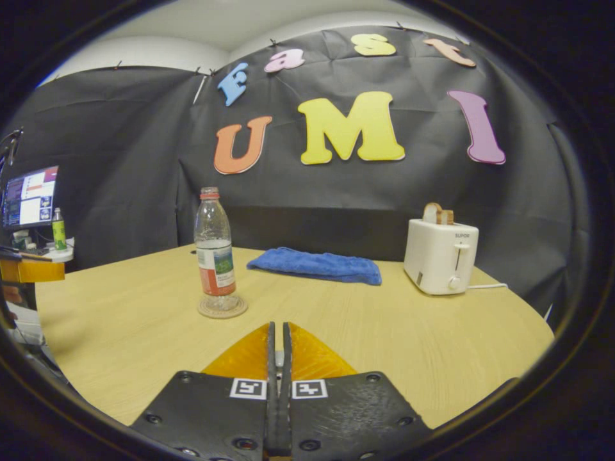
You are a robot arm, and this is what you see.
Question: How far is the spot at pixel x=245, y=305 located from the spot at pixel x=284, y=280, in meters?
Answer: 0.15 m

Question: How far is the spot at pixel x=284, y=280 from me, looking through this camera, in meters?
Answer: 0.46 m

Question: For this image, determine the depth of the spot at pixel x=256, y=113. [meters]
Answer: 0.75 m

